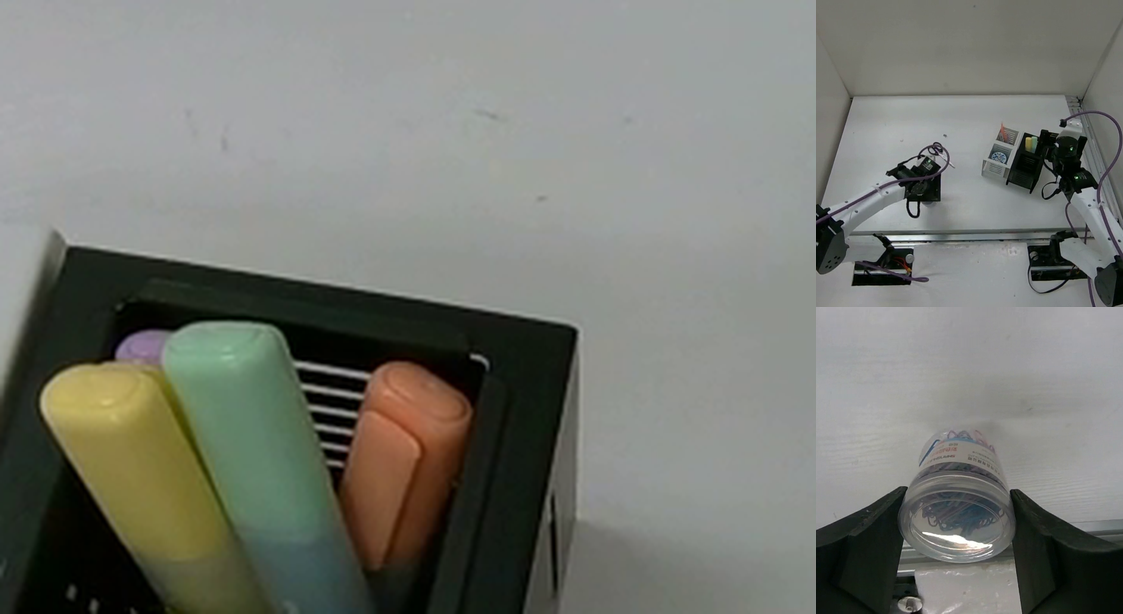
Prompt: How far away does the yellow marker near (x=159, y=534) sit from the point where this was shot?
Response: 9.5 inches

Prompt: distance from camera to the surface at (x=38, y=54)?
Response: 18.0 inches

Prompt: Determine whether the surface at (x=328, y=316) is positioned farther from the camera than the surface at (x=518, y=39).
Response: no

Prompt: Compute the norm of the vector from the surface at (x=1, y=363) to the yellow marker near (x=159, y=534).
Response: 1.9 inches

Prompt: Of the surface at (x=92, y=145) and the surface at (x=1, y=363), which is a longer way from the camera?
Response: the surface at (x=92, y=145)

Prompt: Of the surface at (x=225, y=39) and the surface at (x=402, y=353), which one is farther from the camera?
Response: the surface at (x=225, y=39)

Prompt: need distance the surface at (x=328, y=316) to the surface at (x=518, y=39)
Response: 8.5 inches

